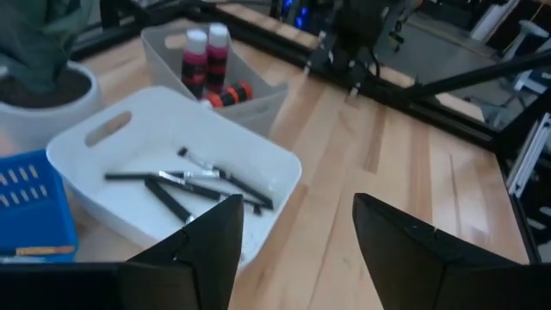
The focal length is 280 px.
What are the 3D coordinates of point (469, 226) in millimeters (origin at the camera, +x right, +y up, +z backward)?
(278, -100, -399)

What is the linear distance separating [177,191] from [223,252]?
0.843 ft

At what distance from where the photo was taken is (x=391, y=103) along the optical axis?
1.869 ft

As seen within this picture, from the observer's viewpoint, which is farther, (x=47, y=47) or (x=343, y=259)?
(x=343, y=259)

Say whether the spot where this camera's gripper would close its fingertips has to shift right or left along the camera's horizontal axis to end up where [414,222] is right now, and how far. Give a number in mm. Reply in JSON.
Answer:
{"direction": "right", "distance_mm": 29}

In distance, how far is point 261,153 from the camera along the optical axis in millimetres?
304

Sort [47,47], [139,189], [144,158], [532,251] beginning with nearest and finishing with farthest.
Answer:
[47,47]
[139,189]
[144,158]
[532,251]

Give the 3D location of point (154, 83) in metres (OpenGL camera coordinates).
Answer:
(-0.182, 0.109, -0.411)

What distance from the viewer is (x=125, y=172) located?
1.025 feet

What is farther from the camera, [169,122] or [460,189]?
[460,189]

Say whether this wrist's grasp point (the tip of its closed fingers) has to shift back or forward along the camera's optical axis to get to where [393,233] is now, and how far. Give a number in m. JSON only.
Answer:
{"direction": "back", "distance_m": 0.032}

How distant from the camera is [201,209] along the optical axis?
0.31 m

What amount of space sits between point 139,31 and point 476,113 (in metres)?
0.75

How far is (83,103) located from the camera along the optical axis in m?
0.28

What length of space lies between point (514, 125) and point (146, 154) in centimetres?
63.3

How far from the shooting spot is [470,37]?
11.649 feet

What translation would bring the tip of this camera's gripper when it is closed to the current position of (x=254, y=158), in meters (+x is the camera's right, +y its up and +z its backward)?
(-0.036, 0.018, -0.203)

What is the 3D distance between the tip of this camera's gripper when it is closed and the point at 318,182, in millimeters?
280

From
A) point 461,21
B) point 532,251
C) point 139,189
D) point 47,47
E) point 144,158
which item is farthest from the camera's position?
point 461,21

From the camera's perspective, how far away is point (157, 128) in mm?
340

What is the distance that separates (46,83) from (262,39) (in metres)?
0.43

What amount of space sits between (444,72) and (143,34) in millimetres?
3043

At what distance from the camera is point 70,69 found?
1.010 ft

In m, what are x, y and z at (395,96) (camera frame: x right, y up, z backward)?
(0.240, 0.123, -0.563)

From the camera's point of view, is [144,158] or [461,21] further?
[461,21]

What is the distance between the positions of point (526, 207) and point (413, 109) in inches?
12.82

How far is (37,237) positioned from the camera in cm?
25.0
